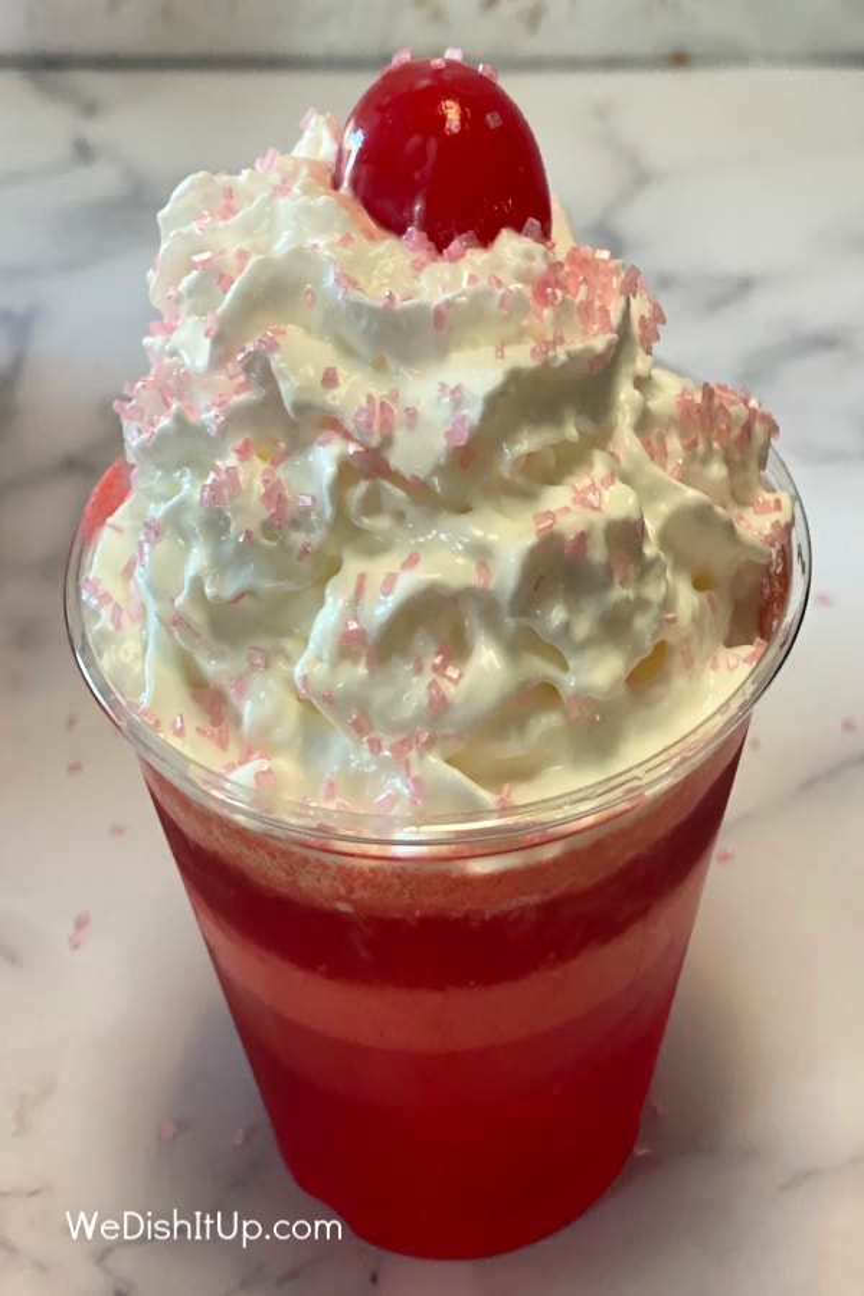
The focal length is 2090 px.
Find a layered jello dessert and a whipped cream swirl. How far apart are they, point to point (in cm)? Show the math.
Layered jello dessert: at (431, 648), depth ≈ 24.0 cm
Whipped cream swirl: at (419, 506), depth ≈ 24.0 cm
Offset in the image plane ≈ 1.6 cm
Depth offset = 24.0 - 24.0 = 0.0 cm
Distance = √(offset in the image plane² + depth offset²) = √(1.6² + 0.0²) = 1.6 cm
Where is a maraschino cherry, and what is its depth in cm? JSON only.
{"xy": [442, 156], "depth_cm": 24.7}
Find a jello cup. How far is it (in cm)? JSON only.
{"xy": [452, 965], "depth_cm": 25.3}
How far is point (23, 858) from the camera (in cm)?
35.7
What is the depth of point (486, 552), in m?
0.237
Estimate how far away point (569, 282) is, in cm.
25.1
